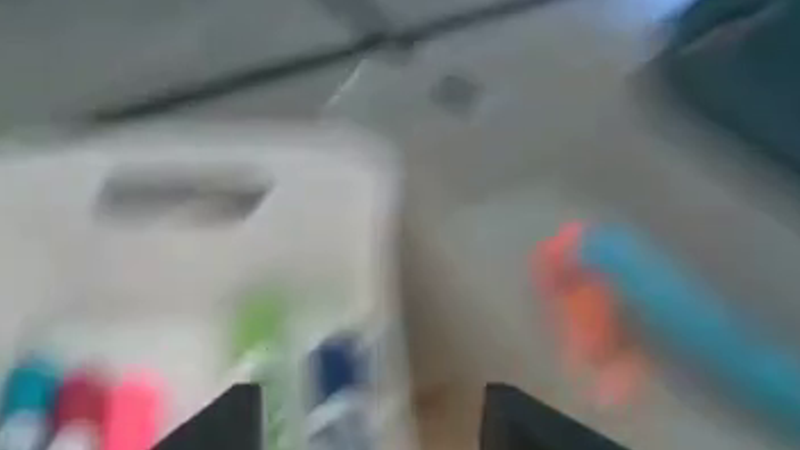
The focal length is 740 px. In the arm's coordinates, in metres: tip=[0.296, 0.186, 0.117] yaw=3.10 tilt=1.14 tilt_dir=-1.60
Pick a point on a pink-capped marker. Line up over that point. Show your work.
Pink-capped marker: pixel (135, 398)
Where the gripper would land: below the image
Offset right in the image ≈ -0.073 m
Offset up in the image ≈ 0.091 m
Image right, in the arm's axes = (cos(yaw), sin(yaw)) = (cos(3.10), sin(3.10)) = (-0.999, 0.042)
Image up, in the arm's axes = (-sin(yaw), cos(yaw)) = (-0.042, -0.999)
Move = offset right × image right + offset up × image up = -0.073 × (-0.999, 0.042) + 0.091 × (-0.042, -0.999) = (0.069, -0.094) m
Goal = tip + move = (0.296, 0.186) + (0.069, -0.094) = (0.365, 0.092) m
Distance to move = √(0.069² + (-0.094)²) = 0.117 m
Lined up before the move (within 0.02 m)? 0.117 ≥ 0.02, so no
